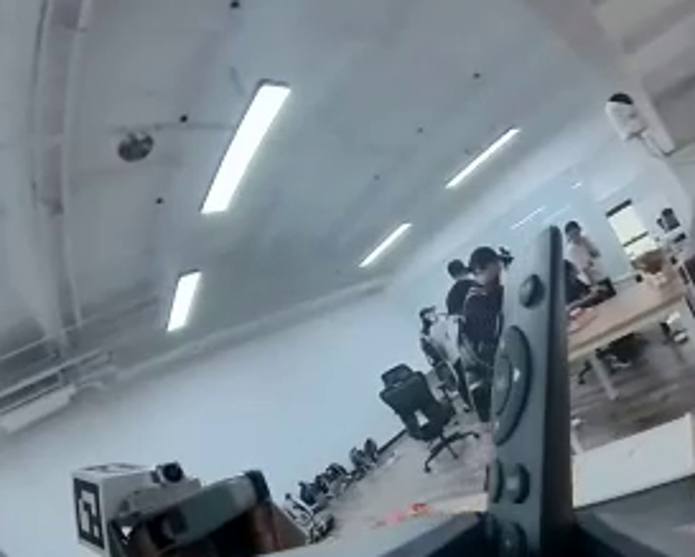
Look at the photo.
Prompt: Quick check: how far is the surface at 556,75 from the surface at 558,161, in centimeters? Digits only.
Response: 121.5

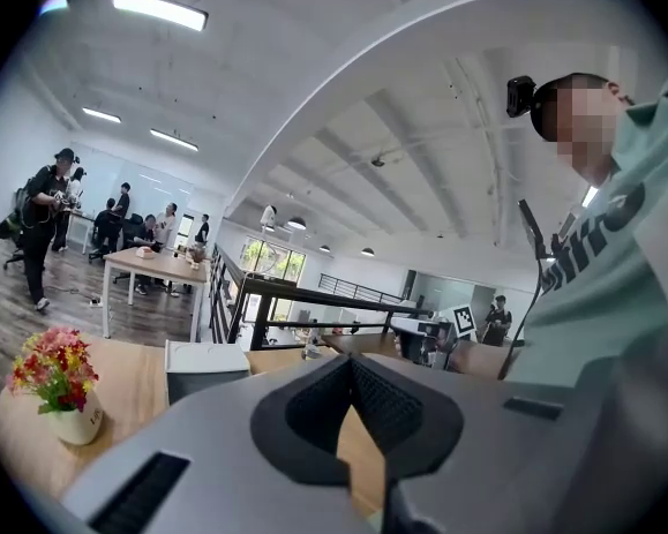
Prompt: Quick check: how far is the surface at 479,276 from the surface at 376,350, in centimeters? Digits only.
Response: 524.1

